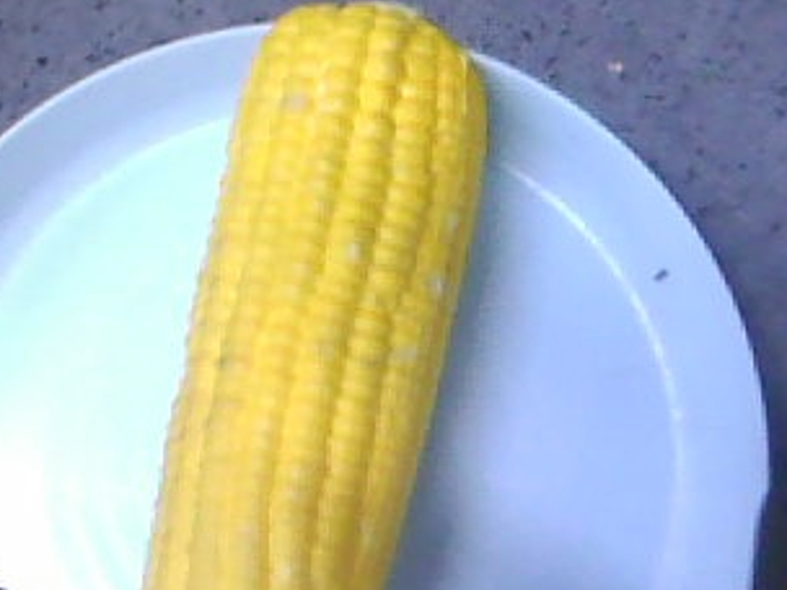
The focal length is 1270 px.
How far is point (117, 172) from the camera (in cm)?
27.8
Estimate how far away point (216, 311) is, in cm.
23.6
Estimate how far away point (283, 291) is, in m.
0.23
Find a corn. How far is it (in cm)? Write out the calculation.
Location: (355, 156)
Edges: (166, 452), (404, 505)
Size in the image = sqrt((404 - 166)^2 + (505 - 452)^2) = 244 px
True size: about 4.5 cm
Distance = focal length * true size / size in the image = 1270 * 4.5 / 244 = 23.4 cm
